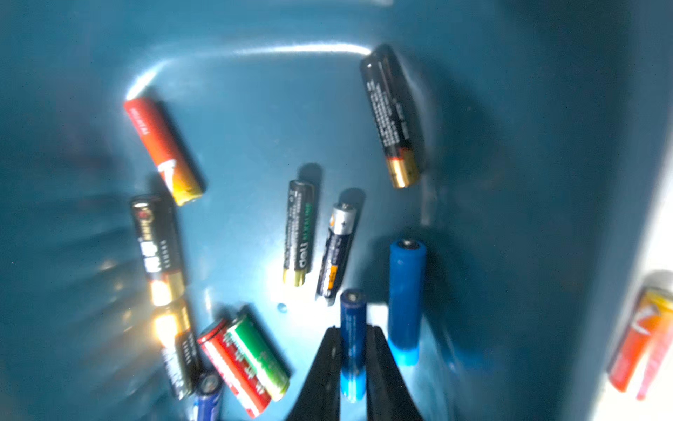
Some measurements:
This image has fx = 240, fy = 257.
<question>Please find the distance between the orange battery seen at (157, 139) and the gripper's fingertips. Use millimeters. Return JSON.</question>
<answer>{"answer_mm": 106}</answer>
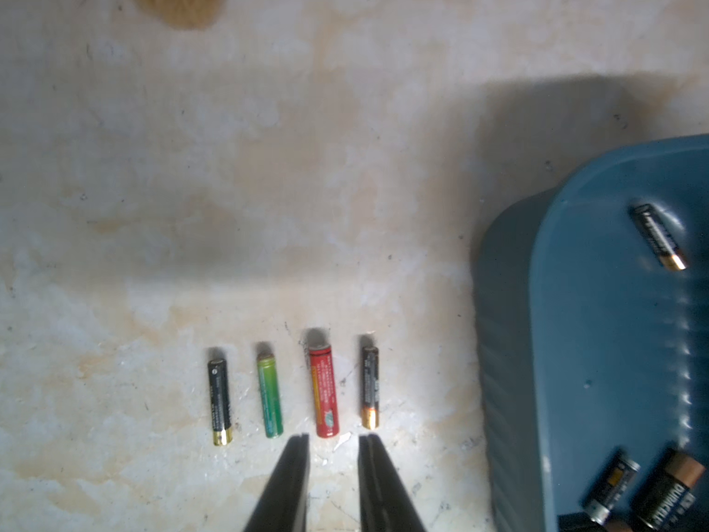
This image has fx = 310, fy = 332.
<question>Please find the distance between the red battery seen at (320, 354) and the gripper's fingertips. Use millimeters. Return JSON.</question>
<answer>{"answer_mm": 75}</answer>
